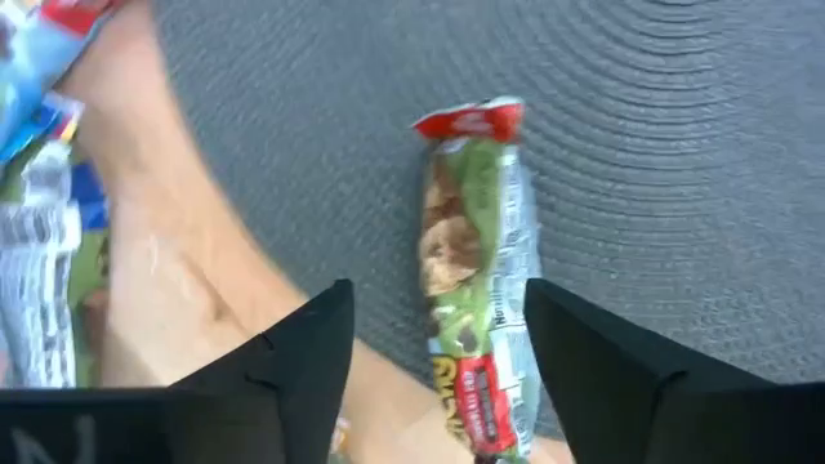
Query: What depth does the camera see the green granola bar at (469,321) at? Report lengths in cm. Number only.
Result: 13.1
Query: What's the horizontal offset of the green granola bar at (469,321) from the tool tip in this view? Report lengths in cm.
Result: right 0.8
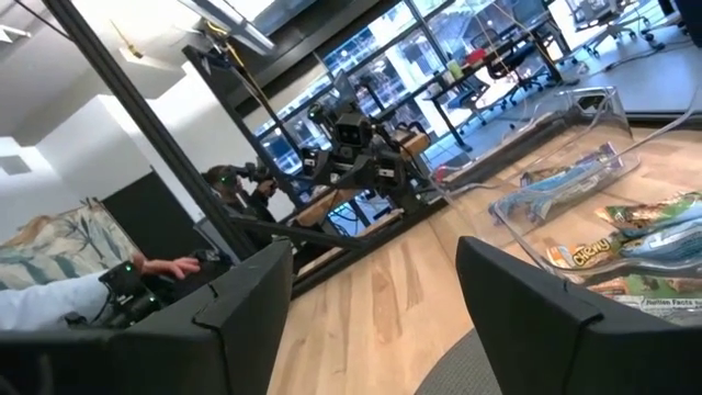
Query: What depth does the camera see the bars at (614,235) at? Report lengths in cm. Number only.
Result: 33.0
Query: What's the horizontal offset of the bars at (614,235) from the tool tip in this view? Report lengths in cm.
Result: right 23.7
